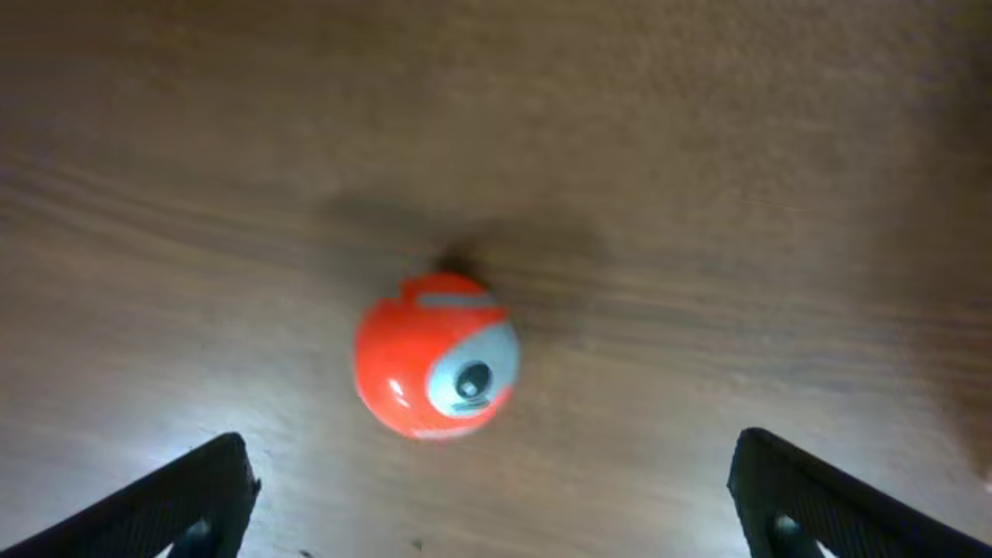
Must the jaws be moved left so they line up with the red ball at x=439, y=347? Yes
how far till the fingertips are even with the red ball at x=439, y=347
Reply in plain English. About 0.063 m.
